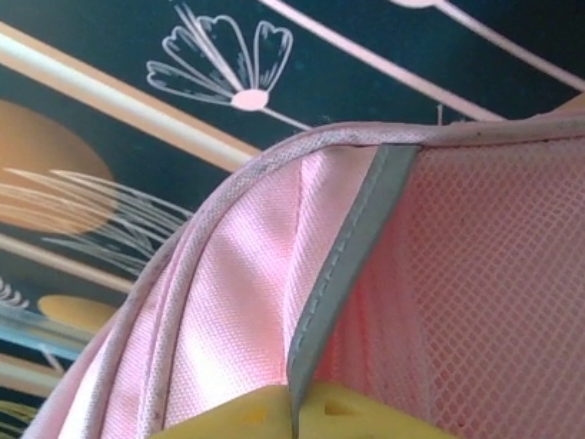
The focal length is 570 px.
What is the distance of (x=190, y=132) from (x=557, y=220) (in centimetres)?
34.6

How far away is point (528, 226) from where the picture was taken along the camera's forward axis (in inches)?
5.64

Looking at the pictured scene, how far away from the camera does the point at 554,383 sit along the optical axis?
12.8 centimetres

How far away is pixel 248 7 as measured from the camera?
1.115 feet

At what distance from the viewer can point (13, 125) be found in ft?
1.548

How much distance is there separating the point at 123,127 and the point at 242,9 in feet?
0.543

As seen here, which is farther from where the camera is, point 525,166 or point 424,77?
point 424,77

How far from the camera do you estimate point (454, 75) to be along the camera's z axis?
1.194 ft

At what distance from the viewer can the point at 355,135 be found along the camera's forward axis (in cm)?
13.9

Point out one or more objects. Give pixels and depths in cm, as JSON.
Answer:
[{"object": "bag", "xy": [511, 285], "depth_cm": 13.7}]

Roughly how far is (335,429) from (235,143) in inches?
15.51

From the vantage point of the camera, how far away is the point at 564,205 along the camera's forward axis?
0.145m

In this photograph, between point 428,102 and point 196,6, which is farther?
point 428,102

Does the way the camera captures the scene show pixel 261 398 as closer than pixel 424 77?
Yes

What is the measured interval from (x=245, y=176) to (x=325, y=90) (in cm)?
26.1

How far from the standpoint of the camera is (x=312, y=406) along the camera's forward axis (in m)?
0.081

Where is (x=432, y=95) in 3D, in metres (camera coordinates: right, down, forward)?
(0.095, -0.084, 0.381)

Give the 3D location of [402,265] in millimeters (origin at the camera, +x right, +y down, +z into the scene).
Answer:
(26, 11, 136)
